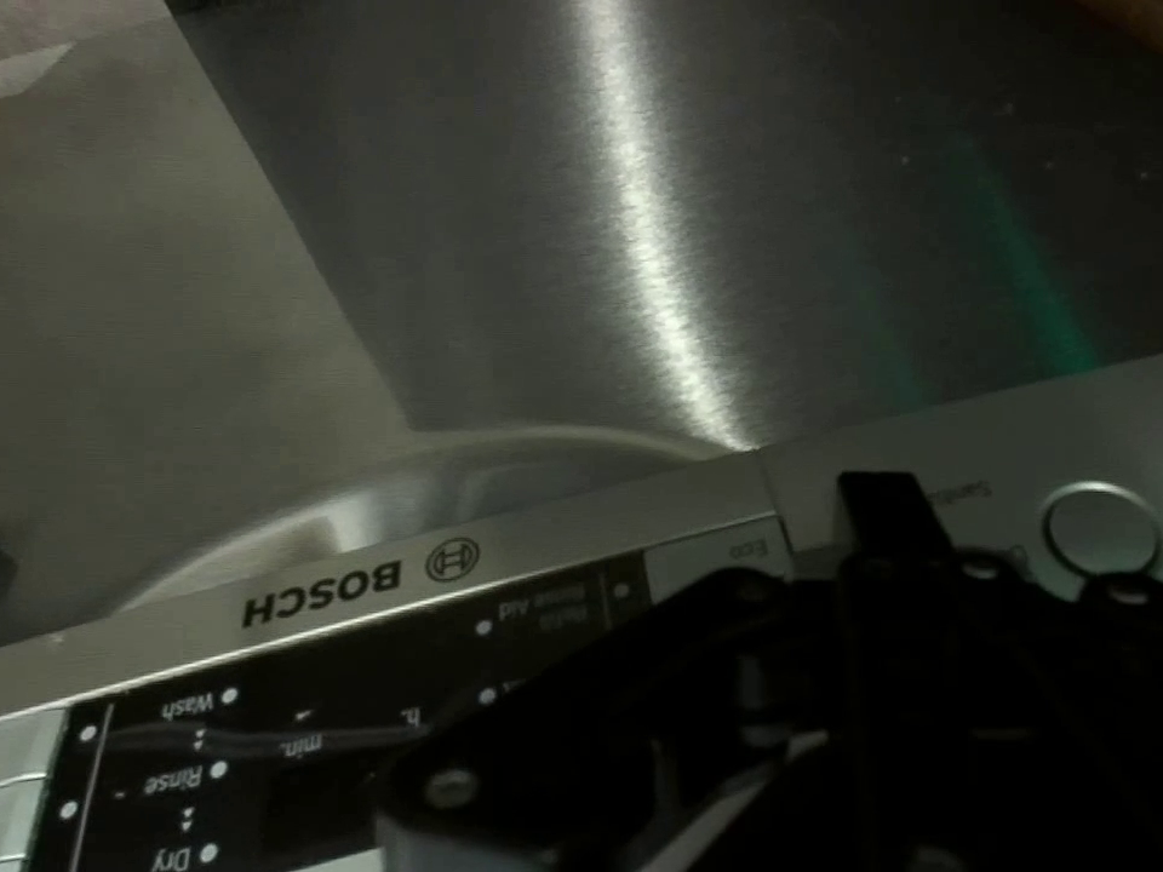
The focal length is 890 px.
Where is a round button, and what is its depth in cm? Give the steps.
Location: (1101, 534)
Edge pixels: (1046, 533), (1153, 524)
Span in pixels = √((1153 - 1046)² + (533 - 524)²) = 107 px
Actual span ≈ 2.0 cm
Depth = focal length × actual span / span in pixels = 890 × 2.0 / 107 = 16.6 cm
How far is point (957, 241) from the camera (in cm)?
27.6
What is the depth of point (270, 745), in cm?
16.7
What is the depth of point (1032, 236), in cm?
27.0
